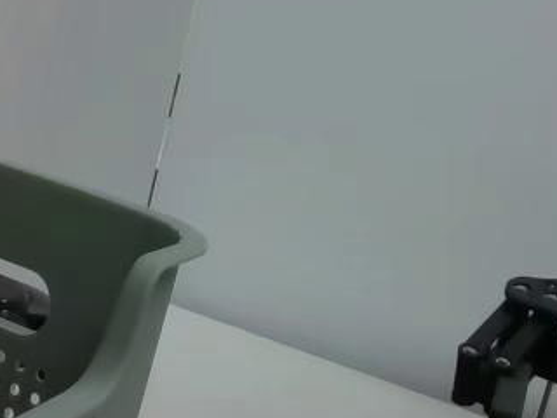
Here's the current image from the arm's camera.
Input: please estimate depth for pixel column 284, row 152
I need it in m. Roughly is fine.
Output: 0.93 metres
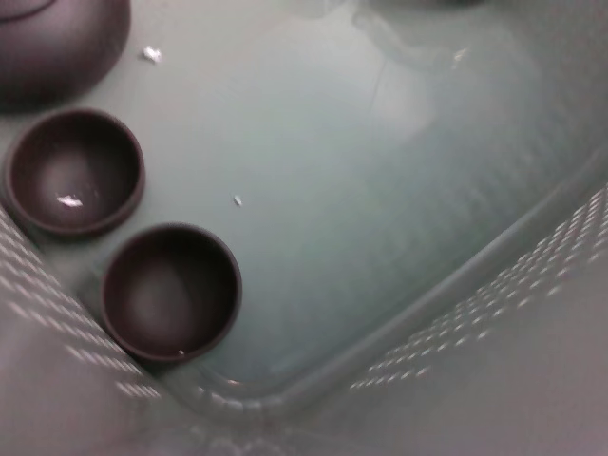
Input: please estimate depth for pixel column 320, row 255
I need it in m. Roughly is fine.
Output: 0.23 metres
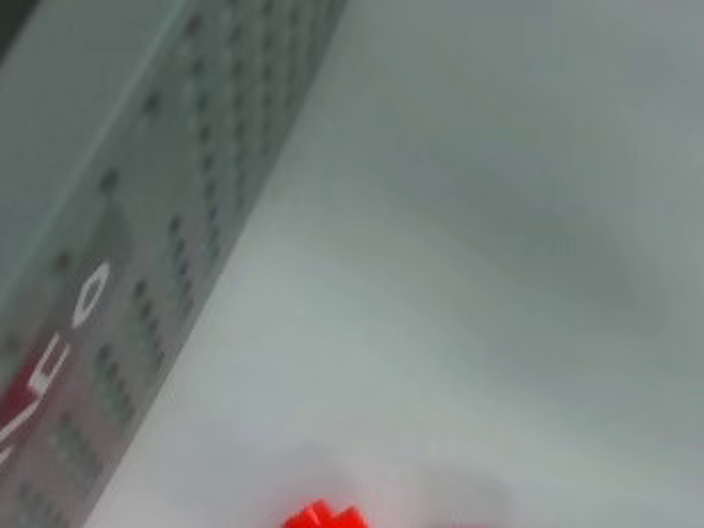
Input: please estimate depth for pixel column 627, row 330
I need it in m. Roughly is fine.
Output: 0.27 metres
